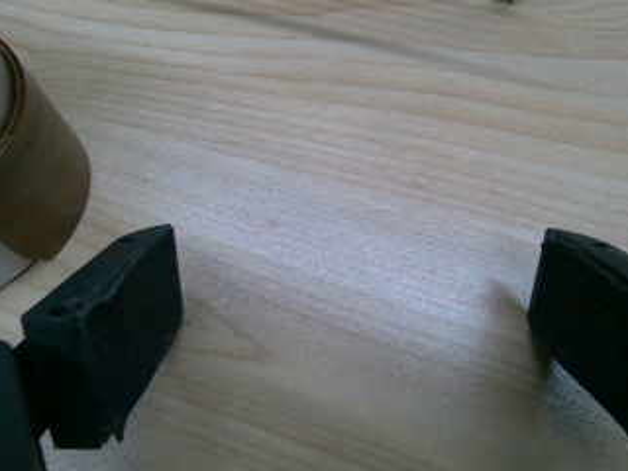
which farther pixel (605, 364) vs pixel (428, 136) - Pixel (428, 136).
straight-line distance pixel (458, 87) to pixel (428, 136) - 2.3cm.
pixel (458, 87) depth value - 13.2cm.
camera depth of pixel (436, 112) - 12.7cm.
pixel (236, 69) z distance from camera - 13.6cm.
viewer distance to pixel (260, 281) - 10.4cm.
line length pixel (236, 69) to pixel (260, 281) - 7.3cm.
